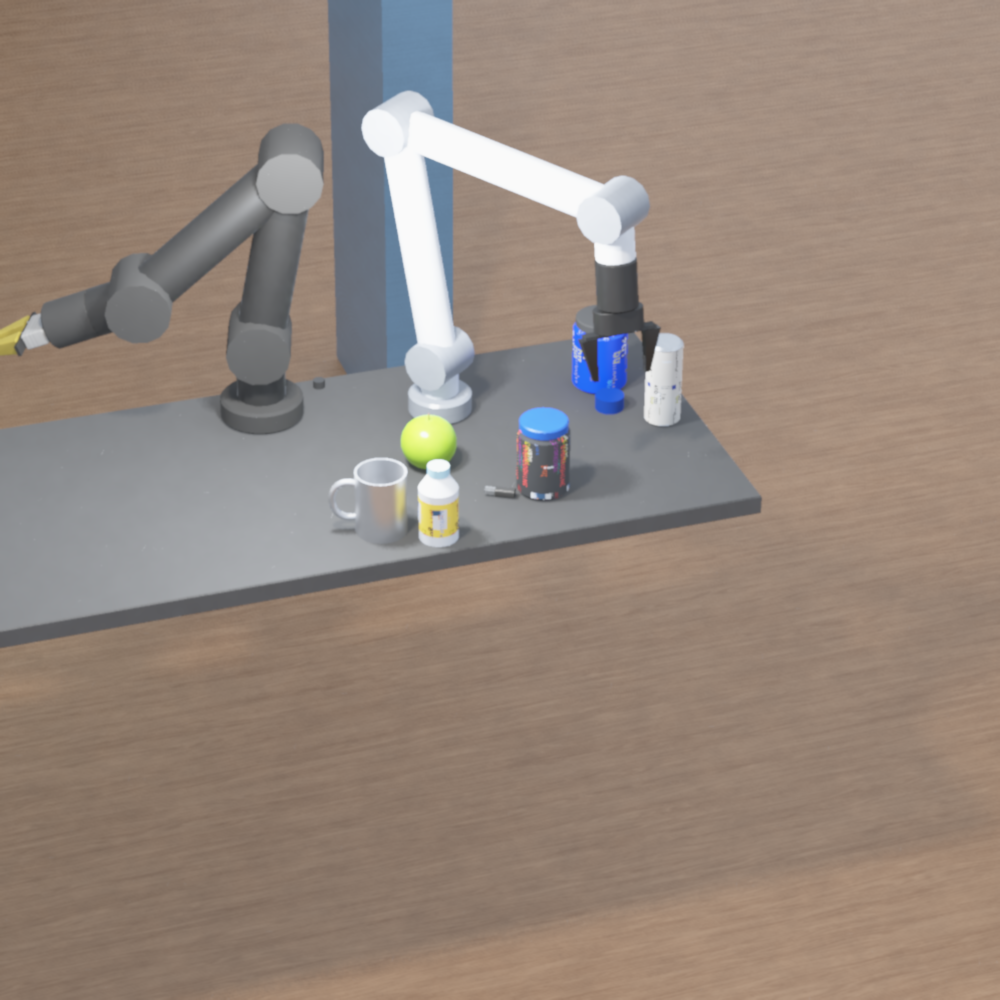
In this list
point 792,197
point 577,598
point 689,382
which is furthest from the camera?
point 792,197

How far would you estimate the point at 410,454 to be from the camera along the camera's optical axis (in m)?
4.245

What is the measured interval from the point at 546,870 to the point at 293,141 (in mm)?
1345

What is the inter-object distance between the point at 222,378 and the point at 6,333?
188.2 centimetres

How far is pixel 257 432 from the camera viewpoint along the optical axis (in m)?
4.352

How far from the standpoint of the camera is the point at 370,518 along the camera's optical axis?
408.9 centimetres

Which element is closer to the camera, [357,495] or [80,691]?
[357,495]

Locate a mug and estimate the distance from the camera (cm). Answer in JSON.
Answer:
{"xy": [376, 500], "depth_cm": 407.1}

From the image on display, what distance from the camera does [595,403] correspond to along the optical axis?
4423mm

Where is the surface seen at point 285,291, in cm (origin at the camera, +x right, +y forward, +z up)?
(-31.0, 426.8, 30.1)

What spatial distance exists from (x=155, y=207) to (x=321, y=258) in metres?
0.472

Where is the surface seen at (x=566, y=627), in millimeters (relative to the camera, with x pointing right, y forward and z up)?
(122, 5422, -234)

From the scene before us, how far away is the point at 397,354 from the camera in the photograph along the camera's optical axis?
230.73 inches

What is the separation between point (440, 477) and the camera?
4.058 meters

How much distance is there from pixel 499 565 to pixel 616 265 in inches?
61.91

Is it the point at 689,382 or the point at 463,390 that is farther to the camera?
the point at 689,382

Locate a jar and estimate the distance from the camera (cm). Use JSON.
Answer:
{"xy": [543, 454], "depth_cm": 415.9}

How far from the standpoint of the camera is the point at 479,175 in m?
4.154

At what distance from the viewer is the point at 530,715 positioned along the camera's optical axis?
5190 mm
